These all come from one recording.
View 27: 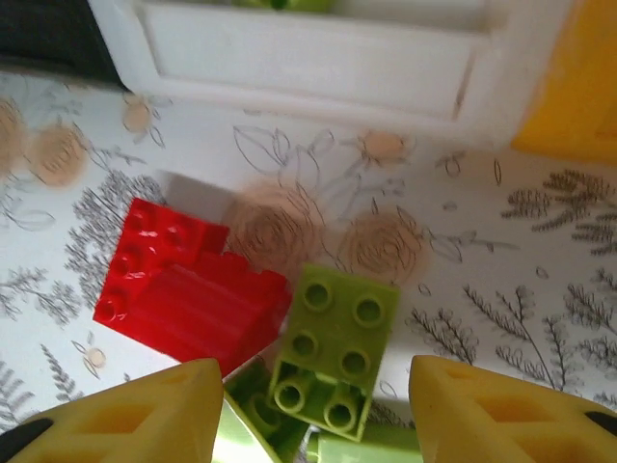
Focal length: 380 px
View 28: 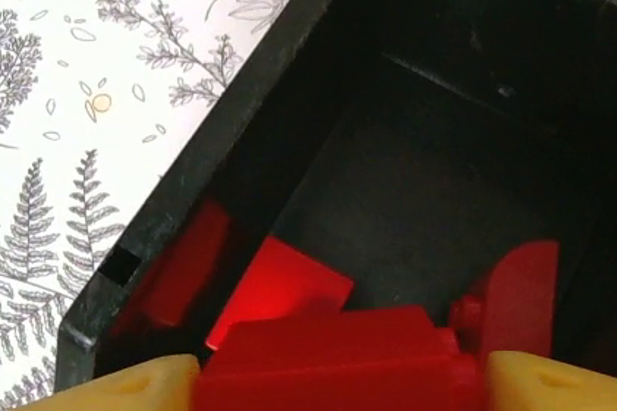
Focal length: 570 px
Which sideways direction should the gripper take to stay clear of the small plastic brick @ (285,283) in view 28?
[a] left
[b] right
b
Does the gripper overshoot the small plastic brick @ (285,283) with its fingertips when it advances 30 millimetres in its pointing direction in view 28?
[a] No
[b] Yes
a
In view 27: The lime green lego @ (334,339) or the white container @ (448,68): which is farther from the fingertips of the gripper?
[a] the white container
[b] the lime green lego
a
